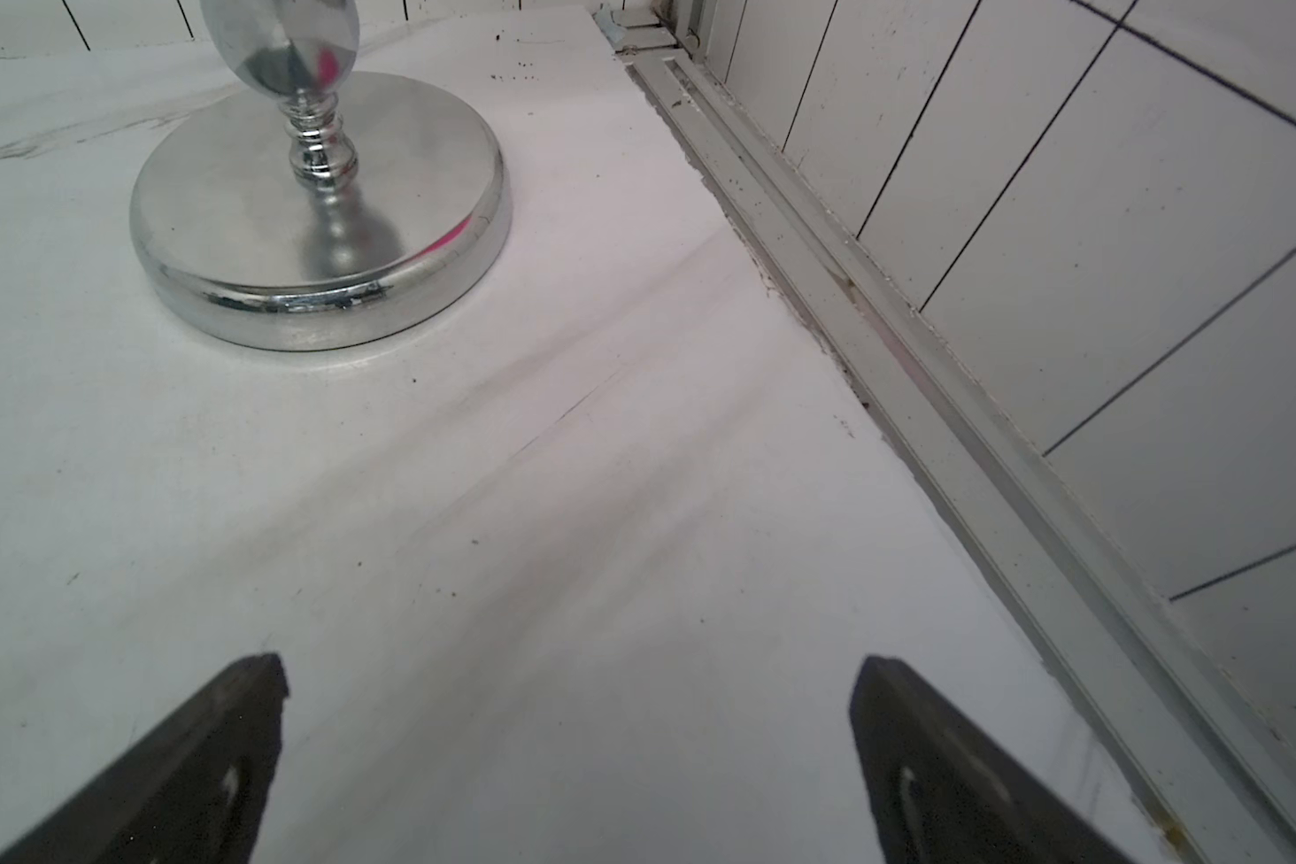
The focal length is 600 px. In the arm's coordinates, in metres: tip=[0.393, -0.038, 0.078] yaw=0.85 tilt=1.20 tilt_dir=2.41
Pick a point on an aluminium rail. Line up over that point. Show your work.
Aluminium rail: at (894, 335)
Going straight down, the gripper lands at: (567, 771)
Gap right in the picture ≈ 0.130 m
Gap up in the picture ≈ 0.142 m
Picture right, in the arm's axes = (cos(yaw), sin(yaw)) = (cos(0.85), sin(0.85)) = (0.660, 0.751)
Picture up, in the arm's axes = (-sin(yaw), cos(yaw)) = (-0.751, 0.660)
Move = gap right × picture right + gap up × picture up = 0.130 × (0.660, 0.751) + 0.142 × (-0.751, 0.660) = (-0.021, 0.191) m
Target = tip + move = (0.393, -0.038) + (-0.021, 0.191) = (0.372, 0.153) m
Distance to move = √((-0.021)² + 0.191²) = 0.192 m
Lined up already (within 0.02 m)? 0.192 ≥ 0.02, so no
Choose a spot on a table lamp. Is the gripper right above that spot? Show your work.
Table lamp: at (318, 213)
Going straight down, the gripper lands at: (567, 771)
Gap right in the picture ≈ -0.101 m
Gap up in the picture ≈ 0.163 m
Picture right, in the arm's axes = (cos(yaw), sin(yaw)) = (cos(0.85), sin(0.85)) = (0.660, 0.751)
Picture up, in the arm's axes = (-sin(yaw), cos(yaw)) = (-0.751, 0.660)
Move = gap right × picture right + gap up × picture up = -0.101 × (0.660, 0.751) + 0.163 × (-0.751, 0.660) = (-0.189, 0.032) m
Target = tip + move = (0.393, -0.038) + (-0.189, 0.032) = (0.204, -0.006) m
Distance to move = √((-0.189)² + 0.032²) = 0.192 m
Lined up (within 0.02 m)? 0.192 ≥ 0.02, so no
